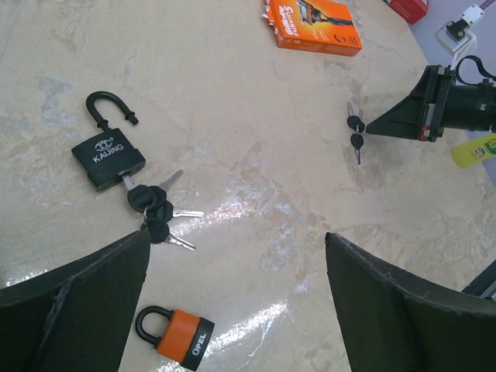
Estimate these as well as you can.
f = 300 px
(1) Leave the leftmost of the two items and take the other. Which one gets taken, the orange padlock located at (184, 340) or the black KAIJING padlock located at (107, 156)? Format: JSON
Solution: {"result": "the orange padlock"}
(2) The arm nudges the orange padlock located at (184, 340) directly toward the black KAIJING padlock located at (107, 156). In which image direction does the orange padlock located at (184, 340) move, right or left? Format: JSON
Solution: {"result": "left"}
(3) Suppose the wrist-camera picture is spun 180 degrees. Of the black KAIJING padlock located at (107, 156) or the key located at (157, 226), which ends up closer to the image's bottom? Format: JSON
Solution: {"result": "the black KAIJING padlock"}
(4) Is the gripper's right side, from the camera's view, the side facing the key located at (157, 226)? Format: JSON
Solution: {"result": "no"}
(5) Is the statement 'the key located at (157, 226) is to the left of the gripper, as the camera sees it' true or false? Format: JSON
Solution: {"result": "true"}
